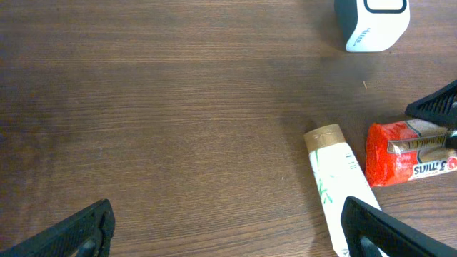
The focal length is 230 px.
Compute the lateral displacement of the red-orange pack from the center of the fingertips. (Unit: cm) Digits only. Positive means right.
21.3
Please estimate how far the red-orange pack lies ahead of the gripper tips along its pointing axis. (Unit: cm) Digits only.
15.9
